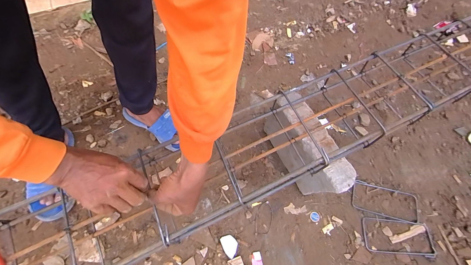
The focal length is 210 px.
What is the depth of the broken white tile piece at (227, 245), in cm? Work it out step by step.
Endpoints: (223, 236), (233, 258)
Real size: about 6.7 cm
Size in the image = sqrt((233 - 223)^2 + (258 - 236)^2) = 24 px
Distance = focal length * real size / size in the image = 210 * 6.7 / 24 = 58.6 cm
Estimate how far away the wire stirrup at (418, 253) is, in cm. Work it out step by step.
Endpoints: (362, 234), (432, 240)
Real size: about 20.7 cm
Size in the image = sqrt((432 - 362)^2 + (240 - 234)^2) = 70 px
Distance = focal length * real size / size in the image = 210 * 20.7 / 70 = 62.1 cm
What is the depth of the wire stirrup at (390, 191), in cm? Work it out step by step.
Endpoints: (351, 194), (418, 211)
Real size: about 21.7 cm
Size in the image = sqrt((418 - 351)^2 + (211 - 194)^2) = 69 px
Distance = focal length * real size / size in the image = 210 * 21.7 / 69 = 66.0 cm
